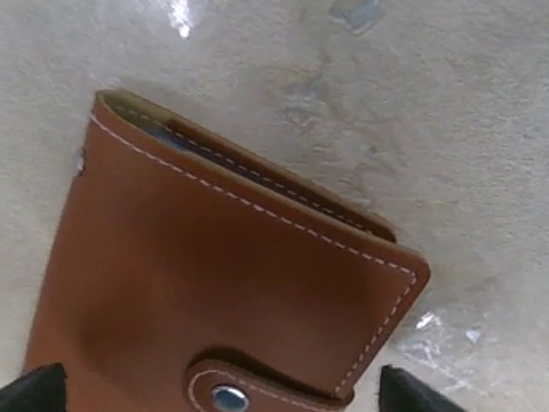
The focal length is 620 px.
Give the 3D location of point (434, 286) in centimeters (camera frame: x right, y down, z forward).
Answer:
(3.8, 1.9, 14.7)

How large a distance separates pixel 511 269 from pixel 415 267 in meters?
0.030

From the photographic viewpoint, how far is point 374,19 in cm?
12.4

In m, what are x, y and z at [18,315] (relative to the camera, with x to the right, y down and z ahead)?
(-0.074, 0.031, 0.174)

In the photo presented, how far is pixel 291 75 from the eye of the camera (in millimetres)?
131

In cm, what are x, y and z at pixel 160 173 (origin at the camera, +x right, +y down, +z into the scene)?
(-2.3, -0.6, 12.4)

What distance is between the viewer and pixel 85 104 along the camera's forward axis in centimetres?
14.2

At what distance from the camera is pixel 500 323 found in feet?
0.484

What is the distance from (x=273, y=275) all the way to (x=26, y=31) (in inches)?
2.95

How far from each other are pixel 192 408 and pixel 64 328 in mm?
37

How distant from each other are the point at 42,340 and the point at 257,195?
7.3 centimetres

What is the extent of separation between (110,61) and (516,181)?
0.090m

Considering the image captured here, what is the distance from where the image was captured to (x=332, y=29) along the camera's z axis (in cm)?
12.6

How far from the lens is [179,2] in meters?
0.129

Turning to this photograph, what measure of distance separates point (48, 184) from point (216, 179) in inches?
2.09

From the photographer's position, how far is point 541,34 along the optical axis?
120 mm

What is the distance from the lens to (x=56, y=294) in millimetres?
146

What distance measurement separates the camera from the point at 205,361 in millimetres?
142
